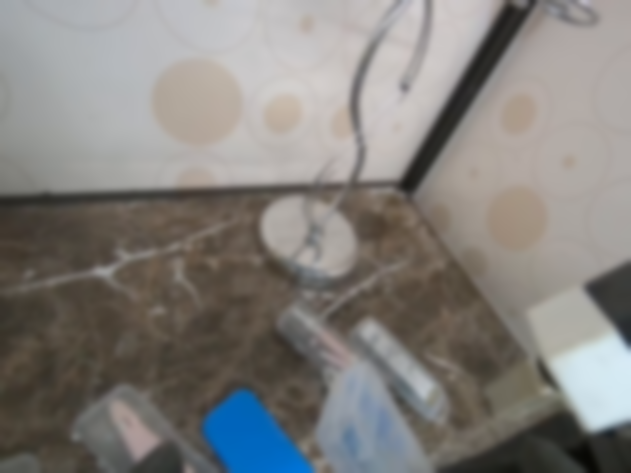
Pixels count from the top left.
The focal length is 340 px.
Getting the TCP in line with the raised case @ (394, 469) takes 0.7 in right and 1.4 in down.
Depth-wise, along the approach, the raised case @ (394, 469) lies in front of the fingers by 0.8 in.
